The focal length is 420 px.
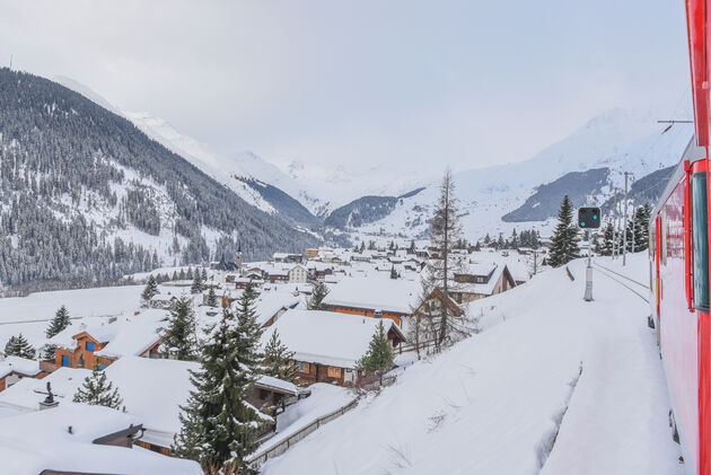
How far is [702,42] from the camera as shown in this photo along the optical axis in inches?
104

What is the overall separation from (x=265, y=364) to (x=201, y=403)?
11.1 m

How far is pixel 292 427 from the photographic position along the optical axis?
73.5 feet

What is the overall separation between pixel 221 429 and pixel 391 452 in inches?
434

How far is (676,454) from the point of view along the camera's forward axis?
5.64 metres

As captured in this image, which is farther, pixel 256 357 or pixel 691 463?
pixel 256 357

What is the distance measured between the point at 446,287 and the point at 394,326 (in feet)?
46.3

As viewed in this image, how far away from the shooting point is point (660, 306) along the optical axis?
26.4ft

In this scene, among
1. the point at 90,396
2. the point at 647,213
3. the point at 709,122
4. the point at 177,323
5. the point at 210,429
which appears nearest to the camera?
the point at 709,122

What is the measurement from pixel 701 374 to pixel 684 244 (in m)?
1.42

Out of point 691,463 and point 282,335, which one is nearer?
point 691,463

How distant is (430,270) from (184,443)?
15.9 metres

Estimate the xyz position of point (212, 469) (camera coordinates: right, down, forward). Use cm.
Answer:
(-454, 740, 1348)

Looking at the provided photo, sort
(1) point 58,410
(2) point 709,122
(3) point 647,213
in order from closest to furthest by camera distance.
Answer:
(2) point 709,122
(1) point 58,410
(3) point 647,213

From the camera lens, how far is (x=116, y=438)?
46.8 feet

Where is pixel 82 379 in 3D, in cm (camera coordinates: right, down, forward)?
(-2176, 1135, 3381)

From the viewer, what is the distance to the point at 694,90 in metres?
2.88

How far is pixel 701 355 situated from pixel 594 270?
126 feet

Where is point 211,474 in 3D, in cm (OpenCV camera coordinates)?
(-488, 804, 1438)

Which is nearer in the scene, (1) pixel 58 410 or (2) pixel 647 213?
(1) pixel 58 410

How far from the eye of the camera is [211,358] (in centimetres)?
1850

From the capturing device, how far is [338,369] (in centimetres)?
3266

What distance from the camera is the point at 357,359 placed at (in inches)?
1254
